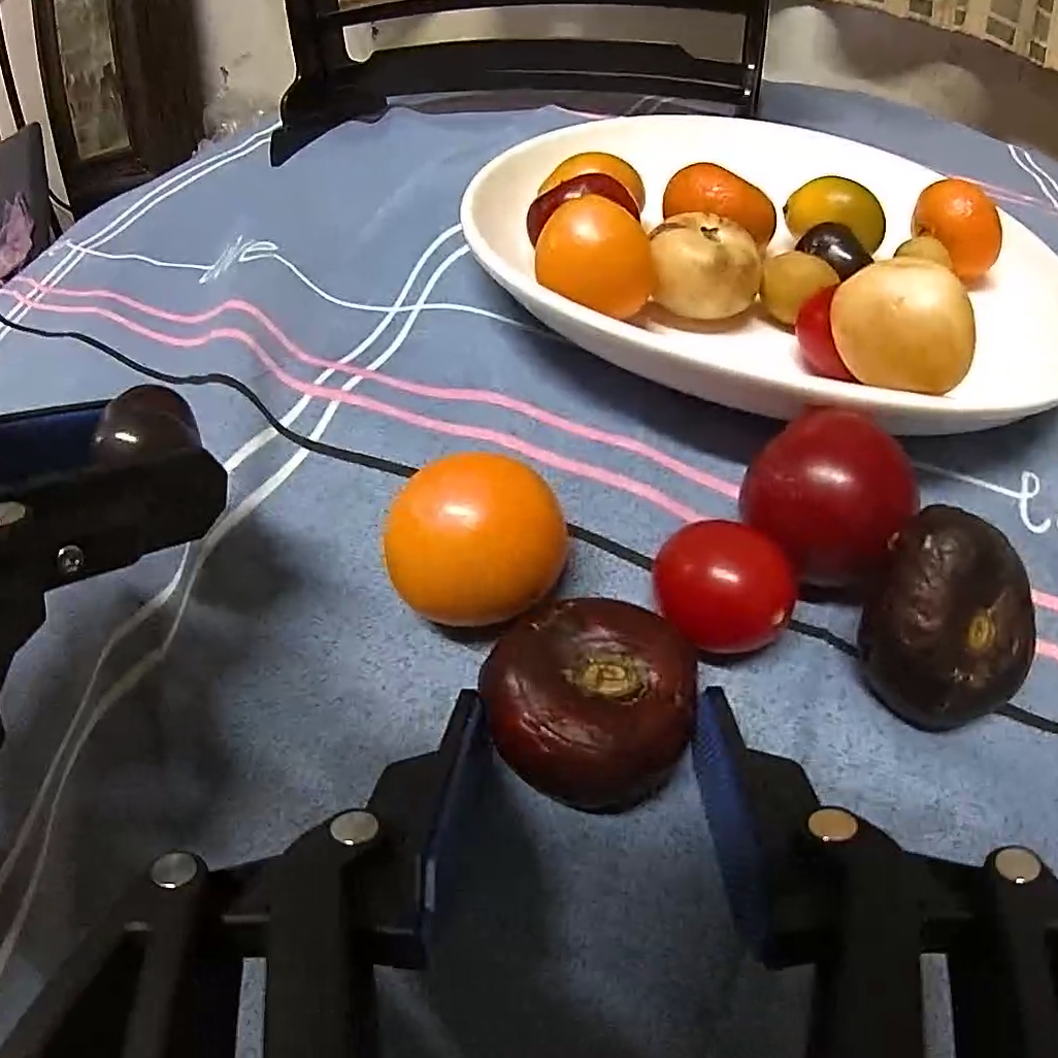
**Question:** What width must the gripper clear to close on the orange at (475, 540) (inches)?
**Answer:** Around 1.5 in across.

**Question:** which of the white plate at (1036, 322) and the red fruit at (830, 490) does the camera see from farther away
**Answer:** The white plate is more distant.

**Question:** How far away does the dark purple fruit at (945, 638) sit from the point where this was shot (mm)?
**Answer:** I'd say 111 mm.

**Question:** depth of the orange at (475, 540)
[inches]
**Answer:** About 4.8 in.

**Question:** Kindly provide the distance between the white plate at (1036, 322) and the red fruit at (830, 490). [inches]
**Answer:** Somewhere around 6.6 in.

